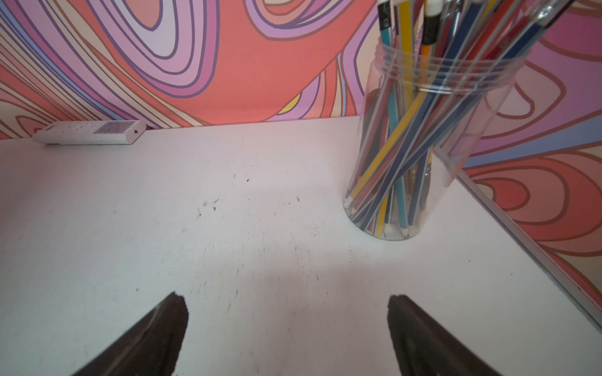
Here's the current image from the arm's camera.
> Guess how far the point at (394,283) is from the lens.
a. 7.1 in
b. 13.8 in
a
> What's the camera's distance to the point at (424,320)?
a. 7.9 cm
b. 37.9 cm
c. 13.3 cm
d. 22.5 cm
a
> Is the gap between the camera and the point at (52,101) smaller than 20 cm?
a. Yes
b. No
b
